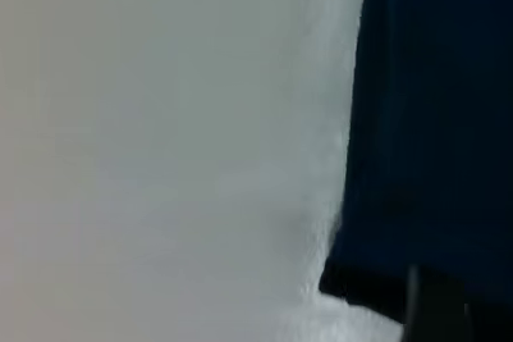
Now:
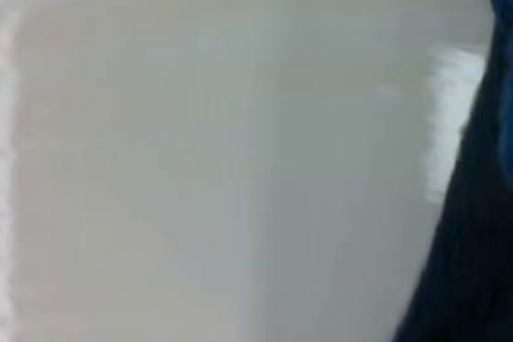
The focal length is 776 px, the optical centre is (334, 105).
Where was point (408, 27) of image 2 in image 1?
out of view
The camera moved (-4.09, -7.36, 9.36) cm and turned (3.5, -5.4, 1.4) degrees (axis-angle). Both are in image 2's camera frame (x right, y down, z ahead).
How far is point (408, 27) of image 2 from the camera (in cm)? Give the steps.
Same point in image 1: out of view, so can't triangulate
Estimated depth: about 13.3 cm
